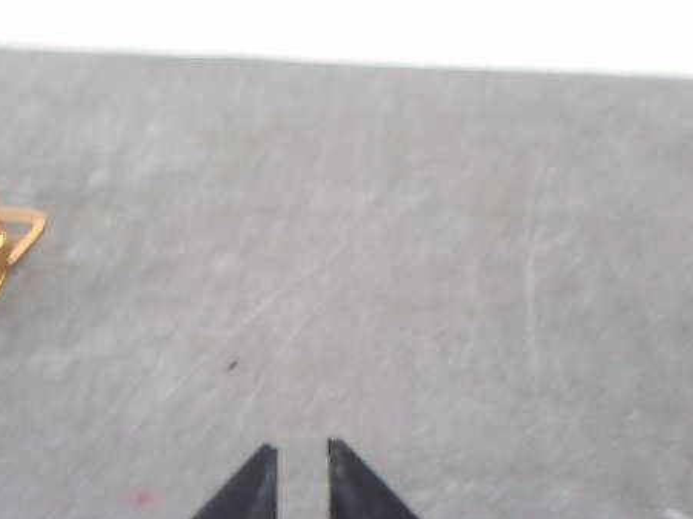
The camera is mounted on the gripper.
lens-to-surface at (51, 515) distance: 236 mm
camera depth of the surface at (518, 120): 588 mm
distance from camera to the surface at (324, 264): 386 mm
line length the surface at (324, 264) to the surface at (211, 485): 161 mm
